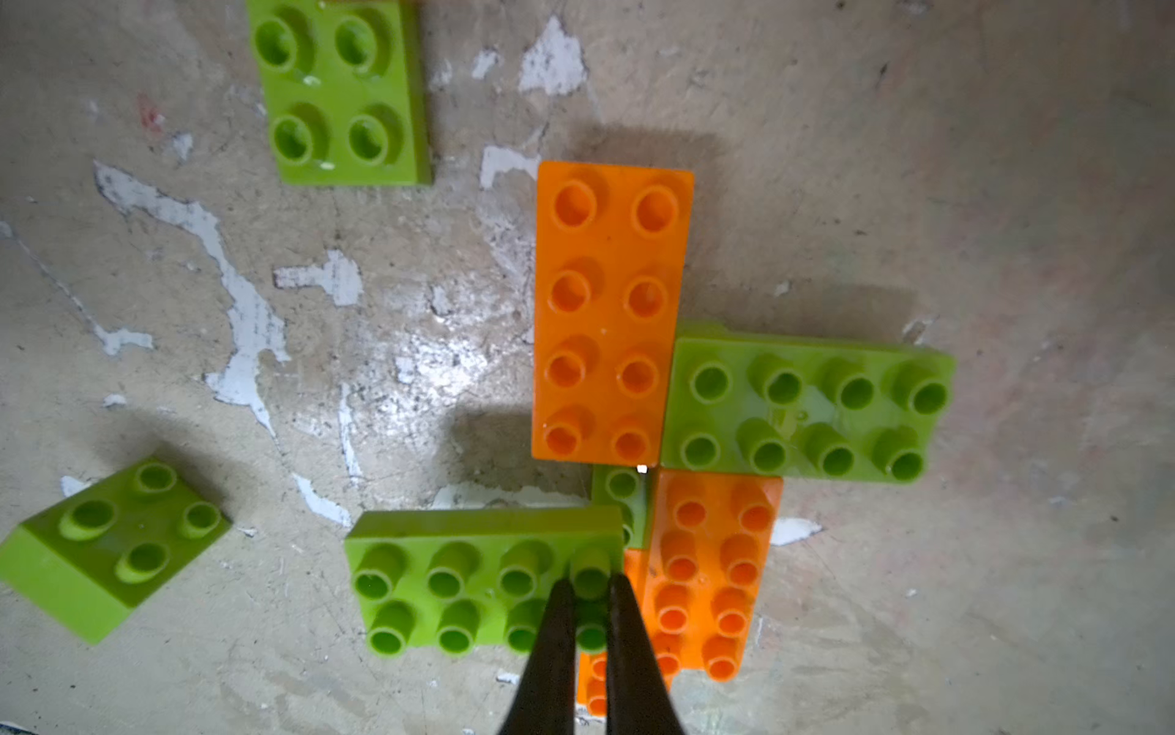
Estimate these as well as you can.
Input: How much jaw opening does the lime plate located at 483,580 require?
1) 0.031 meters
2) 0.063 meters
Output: 1
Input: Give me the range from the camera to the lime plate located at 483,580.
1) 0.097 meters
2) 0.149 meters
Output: 1
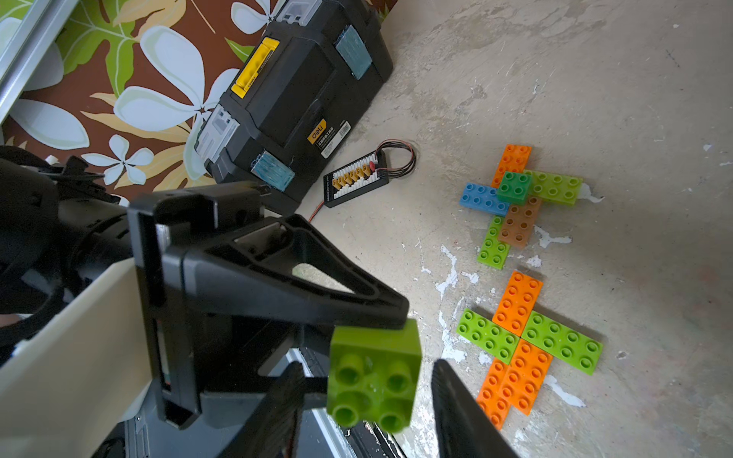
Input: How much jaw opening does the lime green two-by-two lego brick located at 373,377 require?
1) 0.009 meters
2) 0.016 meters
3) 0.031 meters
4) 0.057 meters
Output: 3
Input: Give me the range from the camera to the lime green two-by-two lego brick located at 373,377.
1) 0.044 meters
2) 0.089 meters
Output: 2
